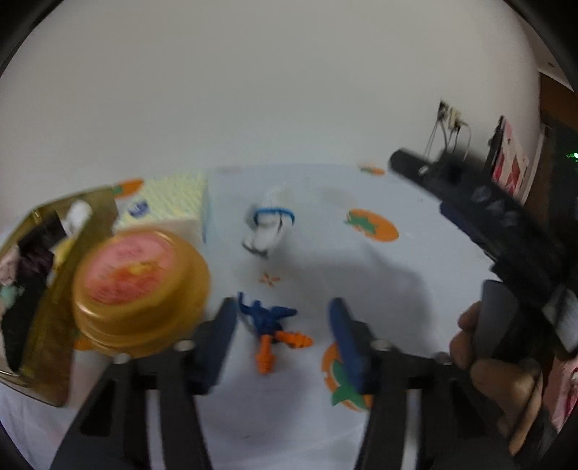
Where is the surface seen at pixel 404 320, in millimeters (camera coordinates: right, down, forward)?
(116, 69, 179)

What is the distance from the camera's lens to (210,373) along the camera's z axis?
0.071 m

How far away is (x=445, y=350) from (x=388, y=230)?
19.5cm

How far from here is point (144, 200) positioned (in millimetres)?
198

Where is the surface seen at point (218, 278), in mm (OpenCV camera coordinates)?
(-60, 29, 201)

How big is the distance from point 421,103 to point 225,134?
598 millimetres

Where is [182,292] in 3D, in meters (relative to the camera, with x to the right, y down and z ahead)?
(-0.063, 0.028, 0.127)

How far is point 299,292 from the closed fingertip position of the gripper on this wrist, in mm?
69

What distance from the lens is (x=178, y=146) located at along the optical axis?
1.261ft

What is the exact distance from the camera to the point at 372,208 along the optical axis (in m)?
0.355

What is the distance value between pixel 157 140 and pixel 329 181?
0.367 metres

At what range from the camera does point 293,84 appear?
0.374 m

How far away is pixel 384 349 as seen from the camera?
7.2cm

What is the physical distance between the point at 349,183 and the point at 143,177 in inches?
17.47

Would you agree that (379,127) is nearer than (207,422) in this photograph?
No

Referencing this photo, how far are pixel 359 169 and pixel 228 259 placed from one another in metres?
0.470

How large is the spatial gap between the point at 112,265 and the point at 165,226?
6.6 centimetres

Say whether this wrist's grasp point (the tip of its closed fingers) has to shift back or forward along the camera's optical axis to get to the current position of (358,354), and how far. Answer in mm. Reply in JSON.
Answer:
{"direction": "back", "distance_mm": 59}

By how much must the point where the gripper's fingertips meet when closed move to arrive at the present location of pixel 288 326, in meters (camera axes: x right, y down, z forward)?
(0.005, 0.028, 0.037)

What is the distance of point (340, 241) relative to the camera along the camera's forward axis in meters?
0.268

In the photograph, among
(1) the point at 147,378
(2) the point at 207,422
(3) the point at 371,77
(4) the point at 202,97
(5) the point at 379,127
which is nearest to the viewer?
(1) the point at 147,378

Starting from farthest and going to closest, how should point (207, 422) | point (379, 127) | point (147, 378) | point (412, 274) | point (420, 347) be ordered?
1. point (379, 127)
2. point (412, 274)
3. point (420, 347)
4. point (207, 422)
5. point (147, 378)

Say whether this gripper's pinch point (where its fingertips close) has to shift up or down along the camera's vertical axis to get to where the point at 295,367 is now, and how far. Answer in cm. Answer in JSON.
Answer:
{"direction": "down", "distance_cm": 5.0}

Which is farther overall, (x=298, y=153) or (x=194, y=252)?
(x=298, y=153)

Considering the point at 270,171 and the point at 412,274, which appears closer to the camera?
the point at 412,274

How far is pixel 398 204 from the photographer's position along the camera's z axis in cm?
39.2

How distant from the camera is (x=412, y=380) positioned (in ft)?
0.198
